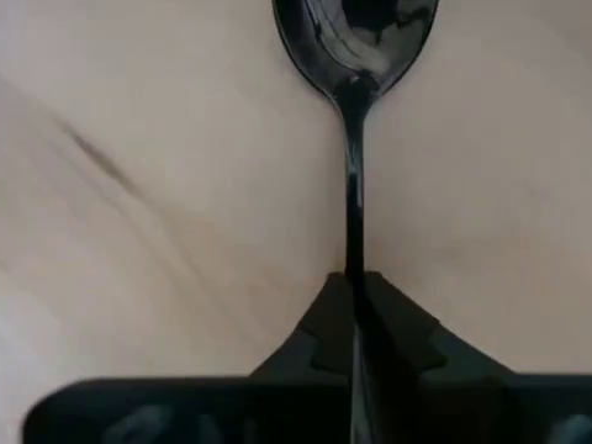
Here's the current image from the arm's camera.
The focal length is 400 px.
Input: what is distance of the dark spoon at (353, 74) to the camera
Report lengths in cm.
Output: It's 10.2 centimetres away.
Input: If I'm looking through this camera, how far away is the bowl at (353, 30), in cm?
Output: It's roughly 10.1 centimetres from the lens.
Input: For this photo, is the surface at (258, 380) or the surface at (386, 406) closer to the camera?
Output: The surface at (258, 380) is closer to the camera.
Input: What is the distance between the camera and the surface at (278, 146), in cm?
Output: Somewhere near 11.1 centimetres.
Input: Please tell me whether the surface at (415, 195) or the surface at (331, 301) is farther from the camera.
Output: The surface at (415, 195) is deeper.
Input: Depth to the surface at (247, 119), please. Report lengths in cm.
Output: Depth: 11.1 centimetres.
